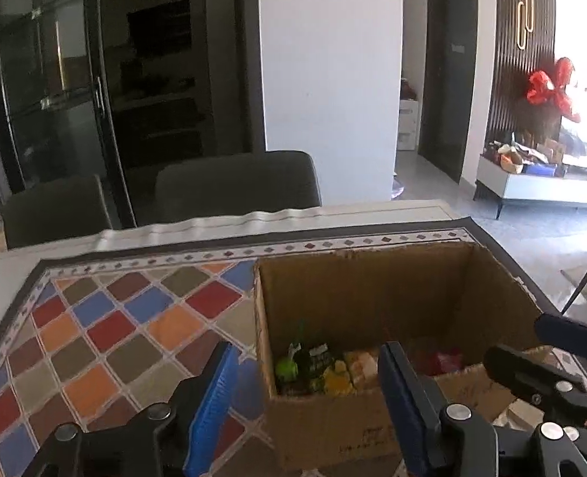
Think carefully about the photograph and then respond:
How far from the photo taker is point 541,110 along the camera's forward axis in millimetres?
1960

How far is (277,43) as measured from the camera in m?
1.160

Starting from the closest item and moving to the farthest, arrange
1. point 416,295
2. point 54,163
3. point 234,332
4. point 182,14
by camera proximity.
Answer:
point 416,295, point 234,332, point 54,163, point 182,14

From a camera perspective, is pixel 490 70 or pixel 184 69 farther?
pixel 184 69

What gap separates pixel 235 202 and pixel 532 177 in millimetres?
2254

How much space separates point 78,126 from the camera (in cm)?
131.8

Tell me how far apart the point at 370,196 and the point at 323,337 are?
1.307 meters

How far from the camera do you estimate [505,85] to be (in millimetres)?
1969

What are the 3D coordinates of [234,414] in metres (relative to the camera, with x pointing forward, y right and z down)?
(0.315, -0.065, 0.186)

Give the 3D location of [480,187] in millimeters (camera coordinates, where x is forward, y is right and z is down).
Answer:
(2370, 1501, -438)

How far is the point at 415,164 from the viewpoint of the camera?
3.151 m

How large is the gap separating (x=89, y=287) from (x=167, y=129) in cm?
293.8

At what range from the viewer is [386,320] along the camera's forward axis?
0.349m

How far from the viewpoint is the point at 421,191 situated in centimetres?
258.3

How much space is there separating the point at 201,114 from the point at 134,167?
201.6cm

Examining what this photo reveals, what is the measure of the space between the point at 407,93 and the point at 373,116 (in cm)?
239.0

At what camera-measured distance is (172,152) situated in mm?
3164

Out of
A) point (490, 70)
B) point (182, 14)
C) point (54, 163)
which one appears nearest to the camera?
point (54, 163)

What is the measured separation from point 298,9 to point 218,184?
2.929 feet

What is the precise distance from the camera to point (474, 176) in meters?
2.445

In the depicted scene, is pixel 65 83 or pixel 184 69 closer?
pixel 65 83

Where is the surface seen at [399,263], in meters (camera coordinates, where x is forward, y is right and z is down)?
(0.308, 0.102, 0.023)

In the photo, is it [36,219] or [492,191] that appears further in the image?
[492,191]
